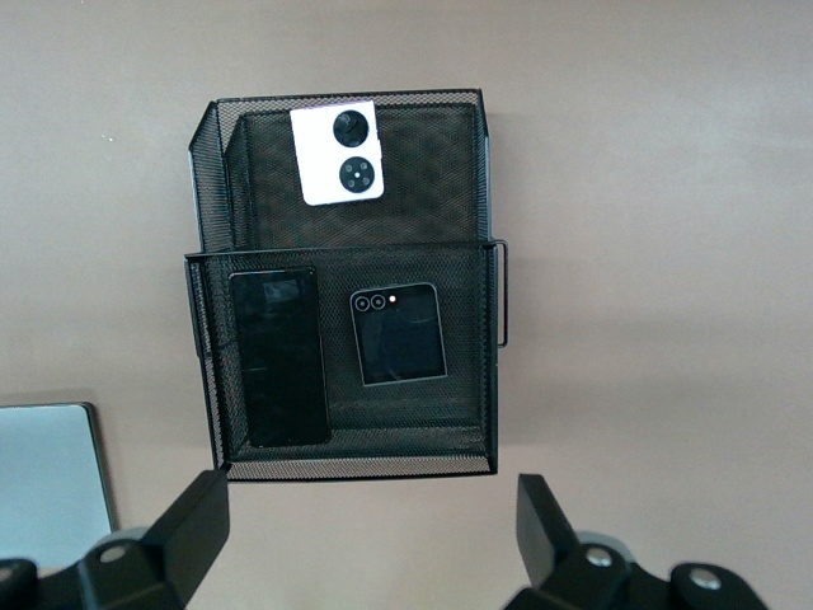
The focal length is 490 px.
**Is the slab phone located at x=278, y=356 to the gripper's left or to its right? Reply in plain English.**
Aligning the TCP with the slab phone located at x=278, y=356 requires a shift to the left.

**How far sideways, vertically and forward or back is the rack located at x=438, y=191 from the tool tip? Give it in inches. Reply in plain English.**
The hand-frame displacement from the fingertips to the rack is 1.8 inches right, 5.5 inches up and 14.9 inches forward.

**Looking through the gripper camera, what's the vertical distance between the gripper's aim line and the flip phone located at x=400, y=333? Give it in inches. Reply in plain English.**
In the tool frame, the up-or-down offset from the tool line to the flip phone located at x=400, y=333 is 0.4 inches up.

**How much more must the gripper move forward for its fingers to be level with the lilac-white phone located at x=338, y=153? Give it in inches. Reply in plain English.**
The forward offset of the lilac-white phone located at x=338, y=153 from the gripper's fingertips along the tool axis is 11.5 inches.

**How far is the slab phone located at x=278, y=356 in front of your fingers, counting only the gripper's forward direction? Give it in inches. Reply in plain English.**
To be level with the slab phone located at x=278, y=356, the gripper must still advance 10.2 inches.

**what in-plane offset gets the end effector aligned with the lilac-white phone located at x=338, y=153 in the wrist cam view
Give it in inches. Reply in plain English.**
To face the lilac-white phone located at x=338, y=153 head-on, the hand should translate 2.0 inches left and 6.4 inches up.

